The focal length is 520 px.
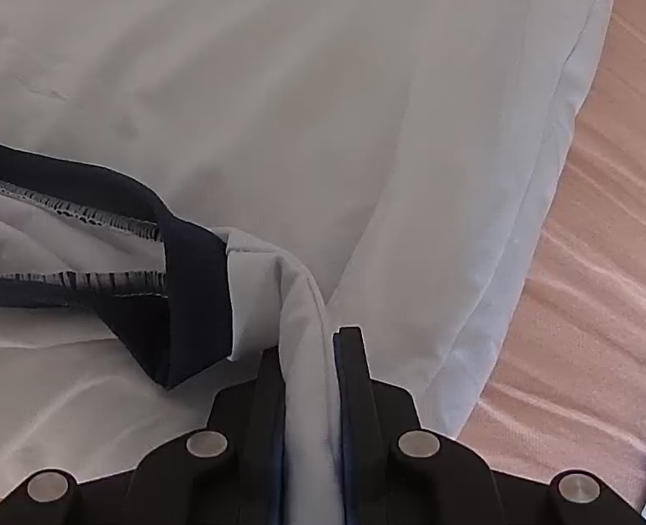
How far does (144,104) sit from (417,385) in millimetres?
112

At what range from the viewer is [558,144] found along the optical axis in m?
0.151

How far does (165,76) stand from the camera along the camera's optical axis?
143 millimetres

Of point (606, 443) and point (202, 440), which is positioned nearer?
point (202, 440)

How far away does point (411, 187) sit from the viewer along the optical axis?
14.4cm

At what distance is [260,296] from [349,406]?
0.038m

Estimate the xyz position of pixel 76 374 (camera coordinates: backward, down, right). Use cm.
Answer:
(-12.8, 3.2, -6.7)

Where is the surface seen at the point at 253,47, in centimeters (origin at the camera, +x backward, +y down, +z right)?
(-14.6, -6.5, -2.1)

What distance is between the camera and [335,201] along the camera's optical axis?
0.466 feet

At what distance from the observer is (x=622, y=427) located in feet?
0.484

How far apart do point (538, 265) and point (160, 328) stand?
0.366ft

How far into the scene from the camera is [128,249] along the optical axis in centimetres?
13.3

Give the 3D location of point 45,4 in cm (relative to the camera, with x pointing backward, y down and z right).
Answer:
(-14.3, -8.6, -9.6)

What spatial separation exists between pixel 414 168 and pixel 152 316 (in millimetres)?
83

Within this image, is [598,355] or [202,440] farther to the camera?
[598,355]

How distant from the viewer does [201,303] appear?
0.114m

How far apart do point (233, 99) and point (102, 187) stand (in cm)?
4.6

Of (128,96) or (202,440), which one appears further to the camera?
(128,96)

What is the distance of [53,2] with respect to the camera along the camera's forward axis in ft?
0.470

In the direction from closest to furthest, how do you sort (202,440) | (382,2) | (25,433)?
(202,440) → (25,433) → (382,2)

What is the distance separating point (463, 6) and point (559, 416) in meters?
0.138

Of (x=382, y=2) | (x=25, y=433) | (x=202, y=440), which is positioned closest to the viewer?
(x=202, y=440)

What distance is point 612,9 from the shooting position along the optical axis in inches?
6.62
